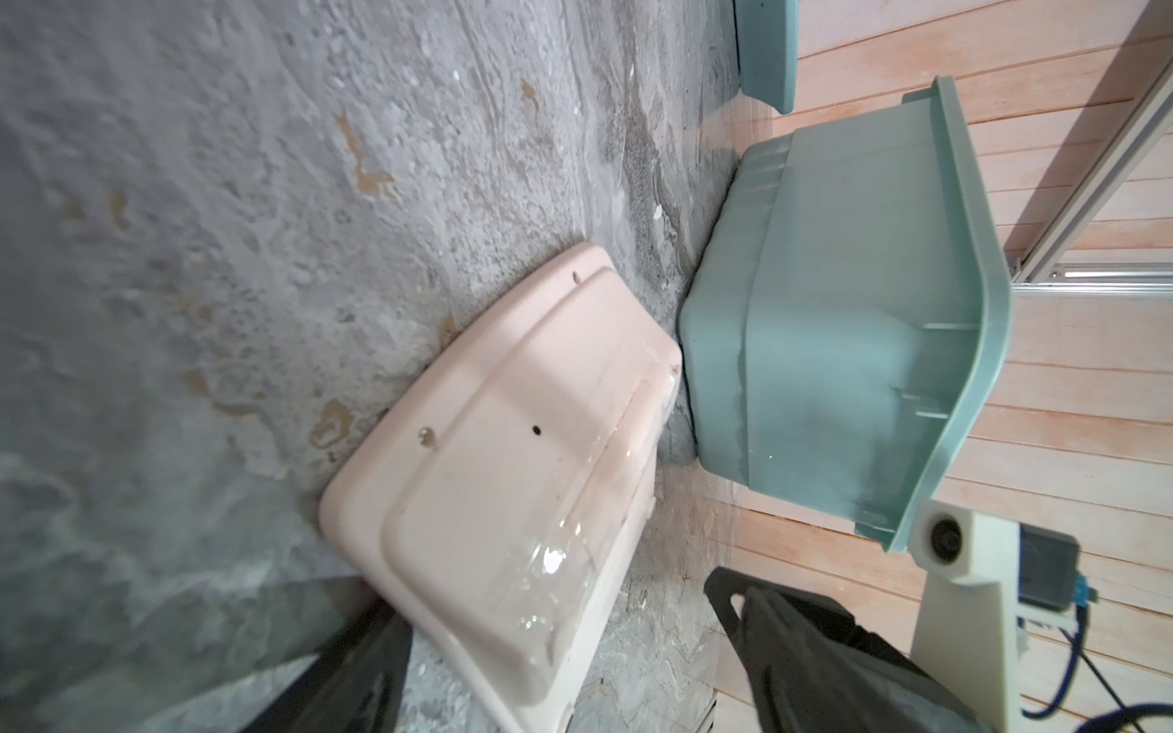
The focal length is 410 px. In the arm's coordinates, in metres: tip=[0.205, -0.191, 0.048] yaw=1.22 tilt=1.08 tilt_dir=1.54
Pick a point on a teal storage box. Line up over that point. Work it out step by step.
Teal storage box: at (845, 314)
Spot straight below the gripper: (461, 559)
Offset right in the picture ≈ 0.161 m
Offset up in the picture ≈ 0.057 m
Picture right, in the arm's axes = (cos(yaw), sin(yaw)) = (cos(1.22), sin(1.22)) = (0.344, 0.939)
Picture up, in the arm's axes = (-sin(yaw), cos(yaw)) = (-0.939, 0.344)
Move = offset right × picture right + offset up × picture up = 0.161 × (0.344, 0.939) + 0.057 × (-0.939, 0.344) = (0.002, 0.171) m
Goal = tip + move = (0.205, -0.191) + (0.002, 0.171) = (0.207, -0.020) m
Length of the move = √(0.002² + 0.171²) = 0.171 m
Lined up to begin with (within 0.02 m)? 0.171 ≥ 0.02, so no
